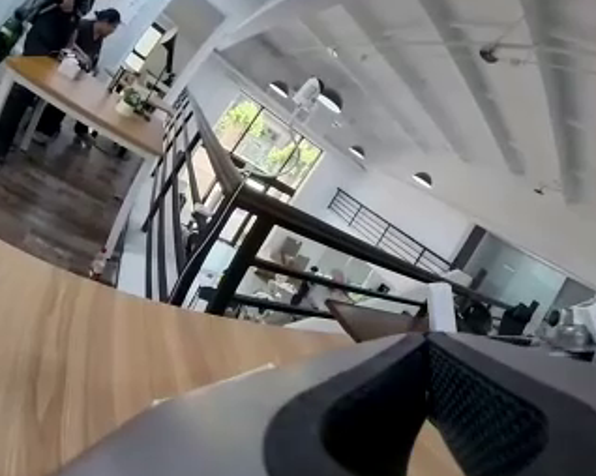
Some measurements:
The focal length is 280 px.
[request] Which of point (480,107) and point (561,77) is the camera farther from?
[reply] Point (480,107).
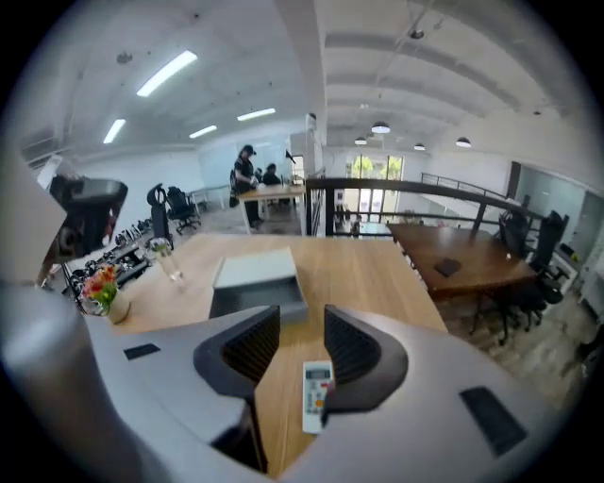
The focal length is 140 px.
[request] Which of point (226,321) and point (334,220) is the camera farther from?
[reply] Point (334,220).
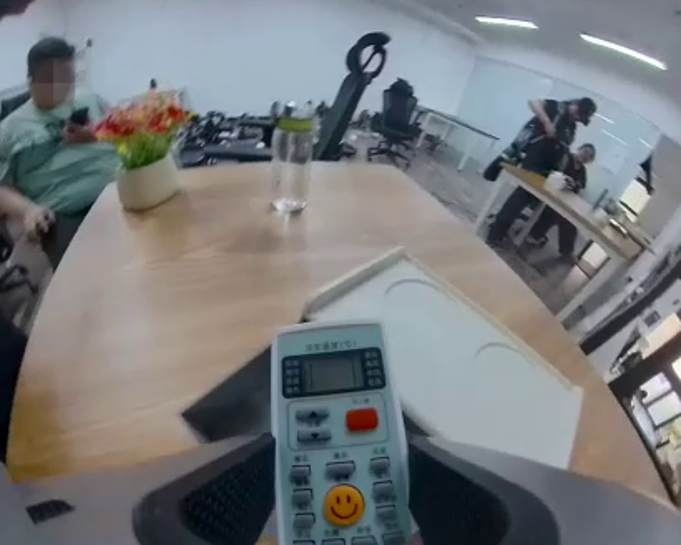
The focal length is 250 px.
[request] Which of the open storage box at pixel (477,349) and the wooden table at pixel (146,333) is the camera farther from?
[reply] The wooden table.
